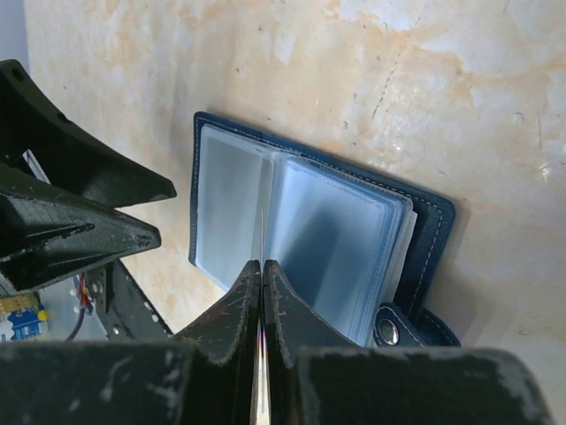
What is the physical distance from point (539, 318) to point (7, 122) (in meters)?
0.273

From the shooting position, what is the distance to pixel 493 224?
0.405 feet

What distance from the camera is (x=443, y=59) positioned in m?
0.127

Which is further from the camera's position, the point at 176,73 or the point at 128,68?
the point at 128,68

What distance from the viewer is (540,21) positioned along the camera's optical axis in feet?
0.348

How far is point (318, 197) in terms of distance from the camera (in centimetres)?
16.0

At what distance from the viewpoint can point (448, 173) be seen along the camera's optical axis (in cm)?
13.2

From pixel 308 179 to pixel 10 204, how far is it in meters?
0.146

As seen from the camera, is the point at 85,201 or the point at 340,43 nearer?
the point at 340,43

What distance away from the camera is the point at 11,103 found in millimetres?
213

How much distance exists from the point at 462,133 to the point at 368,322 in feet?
0.253

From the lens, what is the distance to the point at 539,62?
0.108 m

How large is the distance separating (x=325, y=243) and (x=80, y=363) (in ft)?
0.440

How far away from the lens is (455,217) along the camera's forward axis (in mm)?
132

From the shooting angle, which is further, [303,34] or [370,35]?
[303,34]

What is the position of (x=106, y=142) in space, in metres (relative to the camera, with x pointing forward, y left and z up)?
(0.371, 0.174, 0.068)

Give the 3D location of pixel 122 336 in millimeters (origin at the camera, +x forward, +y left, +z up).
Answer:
(413, 176, -136)

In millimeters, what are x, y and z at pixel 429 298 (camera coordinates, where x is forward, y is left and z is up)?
(144, -55, -32)

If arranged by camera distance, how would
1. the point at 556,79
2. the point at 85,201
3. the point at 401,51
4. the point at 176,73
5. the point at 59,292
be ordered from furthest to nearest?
1. the point at 59,292
2. the point at 176,73
3. the point at 85,201
4. the point at 401,51
5. the point at 556,79

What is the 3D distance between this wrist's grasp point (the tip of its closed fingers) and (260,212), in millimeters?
49

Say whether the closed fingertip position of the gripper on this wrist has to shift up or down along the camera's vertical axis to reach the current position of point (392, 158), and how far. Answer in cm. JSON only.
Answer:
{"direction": "up", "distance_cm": 4.2}

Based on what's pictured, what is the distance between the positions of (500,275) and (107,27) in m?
0.347

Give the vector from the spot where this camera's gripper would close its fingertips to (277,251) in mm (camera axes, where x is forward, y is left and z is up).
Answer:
(39, -5, 3)

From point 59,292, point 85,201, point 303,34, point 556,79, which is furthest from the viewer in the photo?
point 59,292

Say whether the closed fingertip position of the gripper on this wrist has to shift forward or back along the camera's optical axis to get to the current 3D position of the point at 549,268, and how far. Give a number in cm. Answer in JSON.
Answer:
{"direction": "back", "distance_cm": 3.5}

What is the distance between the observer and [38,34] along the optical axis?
493 millimetres

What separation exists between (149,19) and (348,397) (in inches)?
11.74
